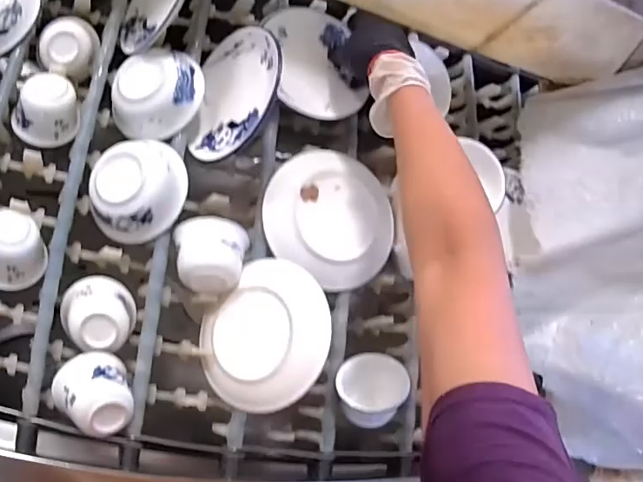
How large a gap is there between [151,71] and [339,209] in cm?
25.0

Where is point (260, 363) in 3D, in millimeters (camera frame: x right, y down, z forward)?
(-55, 115, 488)

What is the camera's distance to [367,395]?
1.912 feet

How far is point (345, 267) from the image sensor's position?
57.2 centimetres

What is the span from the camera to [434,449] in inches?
11.55

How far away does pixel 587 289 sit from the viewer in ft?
2.179

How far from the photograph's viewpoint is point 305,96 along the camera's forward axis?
1.941 feet

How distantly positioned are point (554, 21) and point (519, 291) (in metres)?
0.367

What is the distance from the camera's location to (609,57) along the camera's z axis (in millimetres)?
695

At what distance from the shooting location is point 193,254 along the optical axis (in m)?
0.508

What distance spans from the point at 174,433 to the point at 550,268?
2.055 ft

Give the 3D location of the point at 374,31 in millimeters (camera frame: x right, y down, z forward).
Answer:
(64, -236, 574)

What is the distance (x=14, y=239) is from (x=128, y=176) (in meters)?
0.129

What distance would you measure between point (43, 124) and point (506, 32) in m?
0.605

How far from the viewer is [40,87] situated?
48.3cm

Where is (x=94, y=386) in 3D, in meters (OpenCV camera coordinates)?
(-0.196, 0.135, 0.432)

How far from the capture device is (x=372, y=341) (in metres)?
0.640

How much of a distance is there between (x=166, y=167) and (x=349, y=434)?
51.3cm
